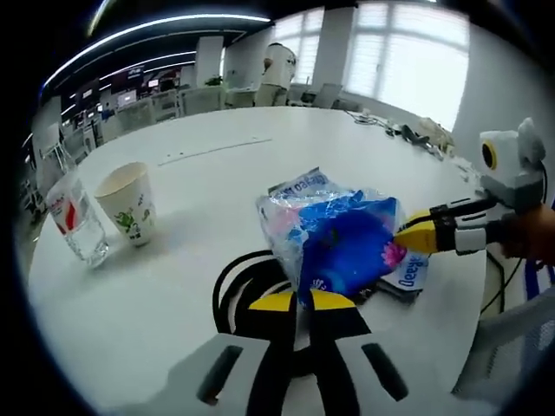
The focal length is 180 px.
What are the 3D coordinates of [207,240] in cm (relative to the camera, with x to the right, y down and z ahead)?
(-9.9, 3.0, 18.7)

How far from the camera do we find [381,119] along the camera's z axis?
4.396ft

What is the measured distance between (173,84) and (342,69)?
204.58 inches

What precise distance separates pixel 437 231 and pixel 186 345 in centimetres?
23.5

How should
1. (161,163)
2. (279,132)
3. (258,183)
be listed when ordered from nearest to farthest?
(258,183) < (161,163) < (279,132)

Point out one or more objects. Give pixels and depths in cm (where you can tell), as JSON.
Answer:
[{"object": "white table", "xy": [208, 130], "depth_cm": 50.5}, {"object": "crinkly blue plastic pack", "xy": [338, 238], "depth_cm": 15.5}, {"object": "black looped cable", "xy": [232, 286]}, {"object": "red label", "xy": [76, 217]}]

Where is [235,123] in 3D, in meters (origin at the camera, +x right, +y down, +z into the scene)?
(-0.219, -0.325, 0.579)

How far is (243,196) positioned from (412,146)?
91.4 cm

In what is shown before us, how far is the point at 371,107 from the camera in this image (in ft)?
6.690

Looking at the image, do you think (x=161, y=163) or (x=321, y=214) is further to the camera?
(x=161, y=163)

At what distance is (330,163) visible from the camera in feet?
1.267

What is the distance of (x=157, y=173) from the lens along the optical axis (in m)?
0.282

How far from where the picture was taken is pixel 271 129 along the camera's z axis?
543 millimetres

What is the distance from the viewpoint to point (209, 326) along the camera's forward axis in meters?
0.118

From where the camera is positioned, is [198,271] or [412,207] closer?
[198,271]

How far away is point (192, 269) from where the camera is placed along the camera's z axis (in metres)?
0.156

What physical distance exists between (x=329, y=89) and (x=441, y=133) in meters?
1.325

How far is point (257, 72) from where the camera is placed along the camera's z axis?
143.76 inches
